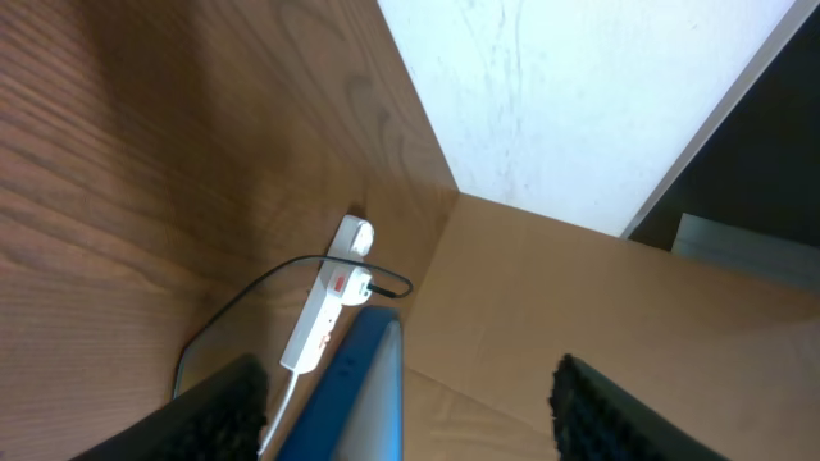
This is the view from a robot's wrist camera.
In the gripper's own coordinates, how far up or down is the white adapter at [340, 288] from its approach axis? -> down by 20.7 cm
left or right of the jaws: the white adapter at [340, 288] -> left
